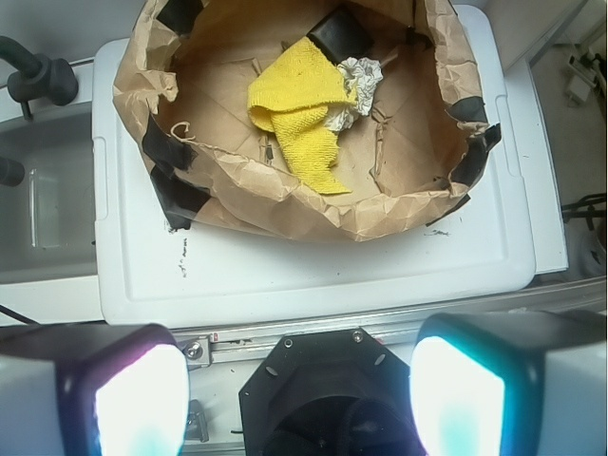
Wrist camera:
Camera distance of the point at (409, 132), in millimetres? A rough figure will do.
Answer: 290
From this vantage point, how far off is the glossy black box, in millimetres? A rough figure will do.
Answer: 281
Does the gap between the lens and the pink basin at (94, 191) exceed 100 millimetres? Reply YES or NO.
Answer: not in frame
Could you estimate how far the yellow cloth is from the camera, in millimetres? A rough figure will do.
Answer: 272
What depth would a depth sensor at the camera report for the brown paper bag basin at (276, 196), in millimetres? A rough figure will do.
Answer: 188
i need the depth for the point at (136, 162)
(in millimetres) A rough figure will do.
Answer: 317
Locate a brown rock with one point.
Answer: not in this picture
